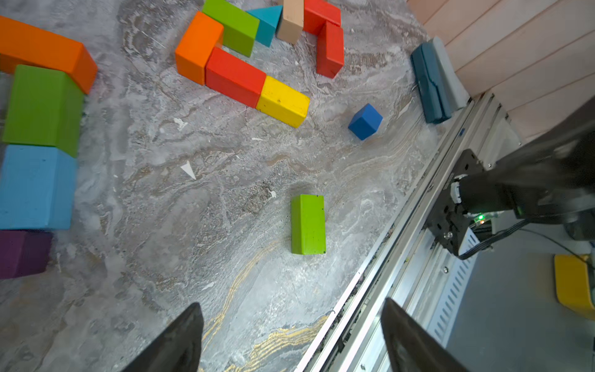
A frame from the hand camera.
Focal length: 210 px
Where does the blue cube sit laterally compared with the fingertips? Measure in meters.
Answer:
right 0.100
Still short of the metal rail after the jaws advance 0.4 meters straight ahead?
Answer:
No
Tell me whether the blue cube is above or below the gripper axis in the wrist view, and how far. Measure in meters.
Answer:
up 0.038
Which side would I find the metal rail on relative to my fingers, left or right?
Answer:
right
